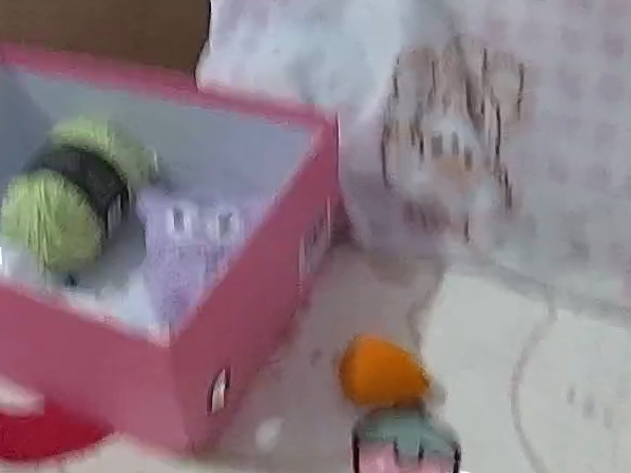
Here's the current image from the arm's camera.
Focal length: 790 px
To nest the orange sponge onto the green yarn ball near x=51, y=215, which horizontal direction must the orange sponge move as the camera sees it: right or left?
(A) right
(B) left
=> B
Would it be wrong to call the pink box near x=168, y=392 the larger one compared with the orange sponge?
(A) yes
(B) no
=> B
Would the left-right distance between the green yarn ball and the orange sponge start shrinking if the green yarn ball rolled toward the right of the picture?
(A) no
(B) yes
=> B
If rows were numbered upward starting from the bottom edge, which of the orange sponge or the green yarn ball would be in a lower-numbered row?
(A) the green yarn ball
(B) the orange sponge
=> B
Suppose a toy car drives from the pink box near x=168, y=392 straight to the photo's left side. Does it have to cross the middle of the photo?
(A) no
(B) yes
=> A
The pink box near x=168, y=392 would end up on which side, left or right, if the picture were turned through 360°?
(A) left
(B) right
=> A
